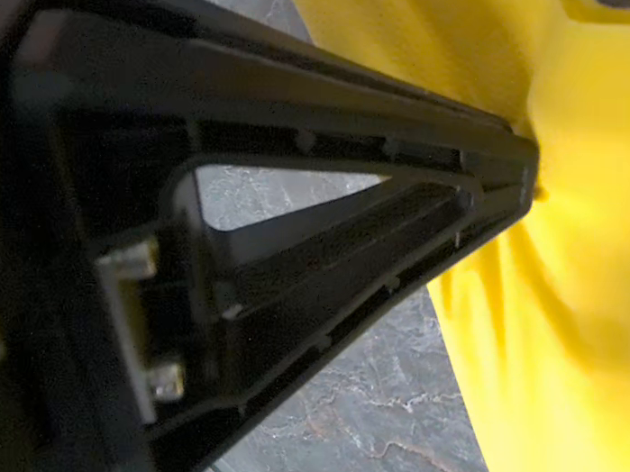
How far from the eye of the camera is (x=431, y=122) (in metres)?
0.100

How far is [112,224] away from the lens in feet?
0.288

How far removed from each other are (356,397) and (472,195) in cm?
12.4

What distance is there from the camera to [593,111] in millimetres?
96

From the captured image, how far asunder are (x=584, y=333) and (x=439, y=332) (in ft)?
0.194

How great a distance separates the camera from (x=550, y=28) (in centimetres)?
10.0

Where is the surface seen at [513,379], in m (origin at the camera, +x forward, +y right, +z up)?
(0.132, 0.044, -0.030)

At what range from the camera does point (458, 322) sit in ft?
0.473

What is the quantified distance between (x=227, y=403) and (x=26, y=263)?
0.120 feet

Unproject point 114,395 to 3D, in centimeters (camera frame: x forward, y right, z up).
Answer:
(9.7, -2.6, -2.0)

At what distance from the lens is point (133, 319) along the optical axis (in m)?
0.097

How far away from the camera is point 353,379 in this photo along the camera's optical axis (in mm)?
215

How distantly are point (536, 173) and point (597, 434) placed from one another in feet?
0.165

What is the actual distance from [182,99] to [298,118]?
0.051 feet

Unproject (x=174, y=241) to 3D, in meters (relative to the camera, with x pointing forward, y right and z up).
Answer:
(0.097, -0.019, 0.000)

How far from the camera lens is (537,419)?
127mm

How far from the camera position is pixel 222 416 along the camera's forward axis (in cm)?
11.1

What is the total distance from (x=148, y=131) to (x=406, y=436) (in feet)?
0.469
